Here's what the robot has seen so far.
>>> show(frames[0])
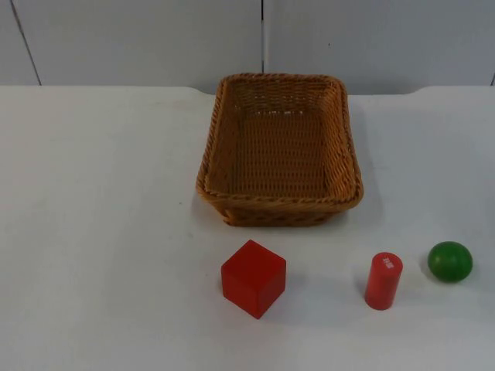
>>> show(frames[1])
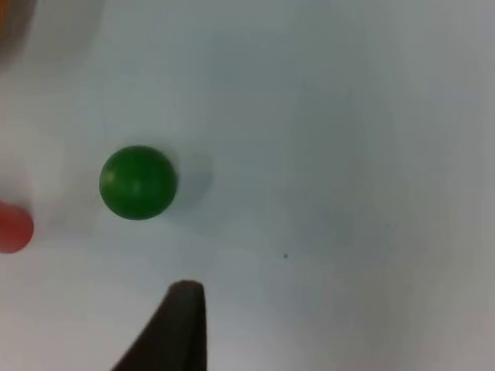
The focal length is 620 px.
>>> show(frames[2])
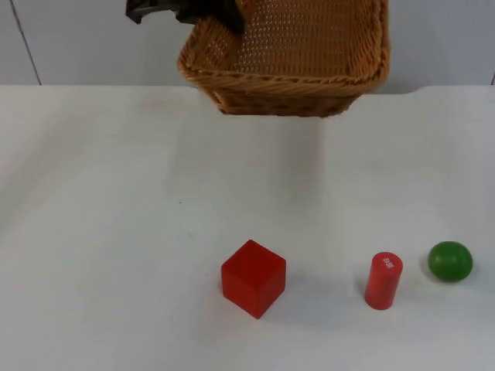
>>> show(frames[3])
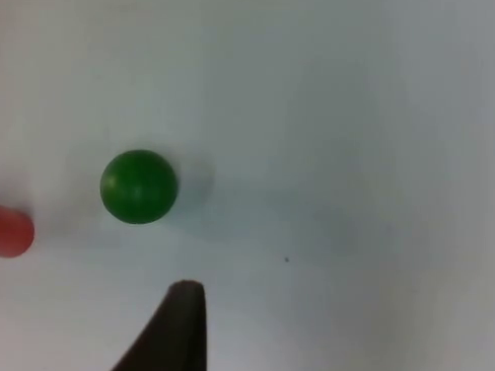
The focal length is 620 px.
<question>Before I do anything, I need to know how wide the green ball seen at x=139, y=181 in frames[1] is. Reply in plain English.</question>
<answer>4.4 centimeters wide.</answer>
